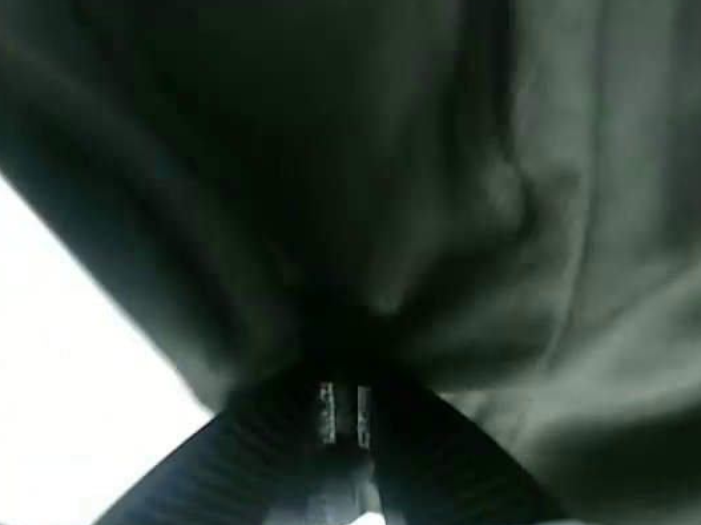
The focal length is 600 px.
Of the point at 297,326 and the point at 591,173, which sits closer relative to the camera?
the point at 591,173

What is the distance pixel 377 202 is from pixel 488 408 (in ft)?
0.200

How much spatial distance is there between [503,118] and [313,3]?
3.6cm

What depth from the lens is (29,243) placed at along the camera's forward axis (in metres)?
0.129

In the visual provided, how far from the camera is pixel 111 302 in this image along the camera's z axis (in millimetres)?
134

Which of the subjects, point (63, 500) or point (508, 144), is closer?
point (508, 144)

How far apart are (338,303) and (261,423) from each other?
1.31 inches

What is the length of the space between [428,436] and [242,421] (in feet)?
0.111

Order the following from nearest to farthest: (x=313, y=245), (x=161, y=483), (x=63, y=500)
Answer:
(x=161, y=483)
(x=313, y=245)
(x=63, y=500)

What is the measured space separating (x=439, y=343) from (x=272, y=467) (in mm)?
50

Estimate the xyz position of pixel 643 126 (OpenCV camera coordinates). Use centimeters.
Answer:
(4.8, -2.2, 9.7)

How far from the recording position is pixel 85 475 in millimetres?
186

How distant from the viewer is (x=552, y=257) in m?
0.115

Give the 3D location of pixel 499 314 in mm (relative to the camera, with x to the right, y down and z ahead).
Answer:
(32, 11, 125)

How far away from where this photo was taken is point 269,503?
88mm

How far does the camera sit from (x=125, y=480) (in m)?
0.183

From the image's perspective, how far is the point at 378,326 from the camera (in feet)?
0.436

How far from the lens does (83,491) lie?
192 mm

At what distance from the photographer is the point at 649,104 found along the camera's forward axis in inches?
3.72

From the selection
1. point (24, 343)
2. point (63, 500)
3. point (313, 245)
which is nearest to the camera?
point (313, 245)

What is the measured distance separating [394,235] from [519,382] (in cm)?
4.8

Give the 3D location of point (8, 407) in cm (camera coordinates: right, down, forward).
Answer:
(-9.4, 4.0, 17.0)
